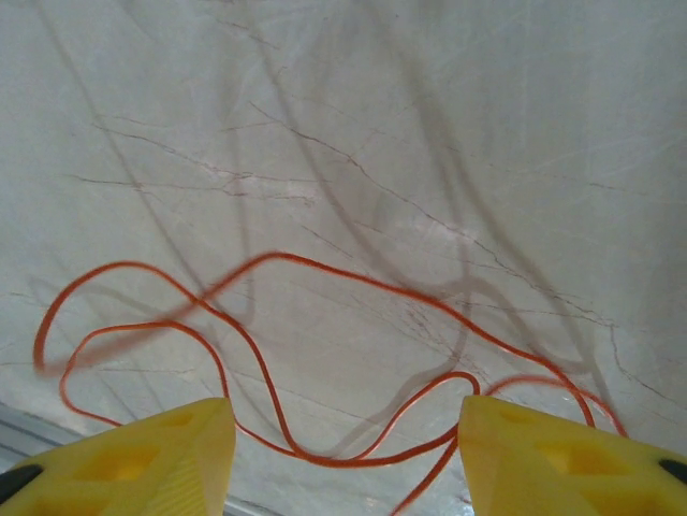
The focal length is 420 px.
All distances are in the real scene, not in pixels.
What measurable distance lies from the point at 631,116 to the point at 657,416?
8.4 cm

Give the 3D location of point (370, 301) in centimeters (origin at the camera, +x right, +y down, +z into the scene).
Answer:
(0.9, 1.2, 12.1)

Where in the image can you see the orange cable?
[268,258]

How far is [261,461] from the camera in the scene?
0.594ft

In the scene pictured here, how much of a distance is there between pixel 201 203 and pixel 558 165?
0.300ft

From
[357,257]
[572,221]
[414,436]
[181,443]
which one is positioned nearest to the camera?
[181,443]

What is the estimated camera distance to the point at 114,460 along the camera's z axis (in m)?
0.07

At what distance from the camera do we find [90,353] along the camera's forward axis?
6.90 inches

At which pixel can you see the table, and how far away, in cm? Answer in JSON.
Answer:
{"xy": [430, 129], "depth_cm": 9.3}

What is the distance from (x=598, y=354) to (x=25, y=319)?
0.693 feet

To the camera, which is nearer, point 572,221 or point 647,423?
point 572,221

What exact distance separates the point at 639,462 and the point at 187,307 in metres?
0.13

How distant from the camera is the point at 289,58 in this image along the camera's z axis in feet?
0.31

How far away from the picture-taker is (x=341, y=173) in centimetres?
10.4

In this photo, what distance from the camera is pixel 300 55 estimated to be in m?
0.09

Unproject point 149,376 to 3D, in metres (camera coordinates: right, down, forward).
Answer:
(-0.077, 0.048, 0.172)

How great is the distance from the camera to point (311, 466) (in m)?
0.17

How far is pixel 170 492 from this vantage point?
6.3cm

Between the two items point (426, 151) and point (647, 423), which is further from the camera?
point (647, 423)
